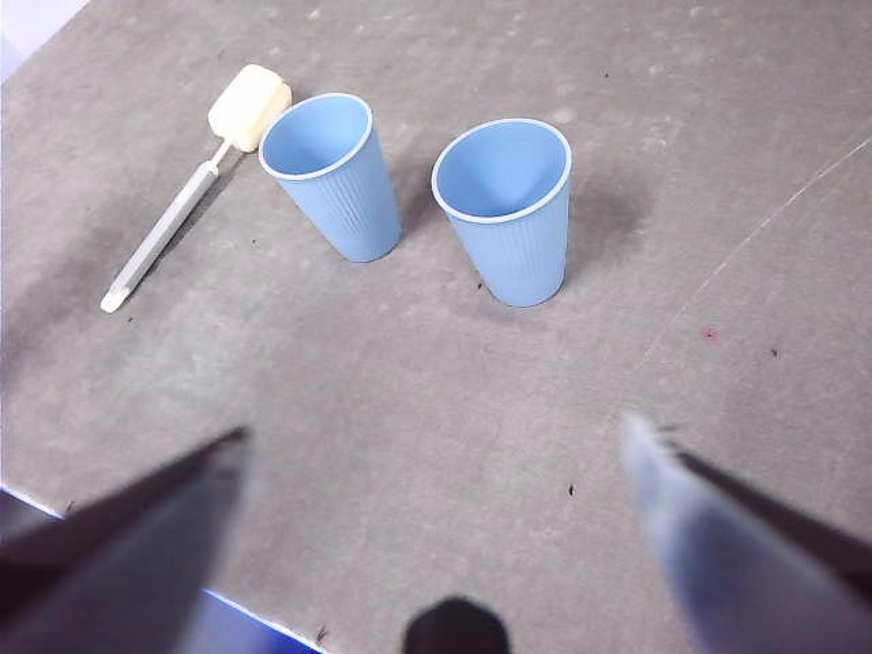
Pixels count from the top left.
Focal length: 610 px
| the cup at 319,149 forward distance from tips along the gripper's axis | 37 centimeters |
| L/R of the cup at 319,149 w.r.t. gripper | Left |
| the cup at 319,149 vert. offset from the tool axis, wrist cam | Up 3 centimeters |
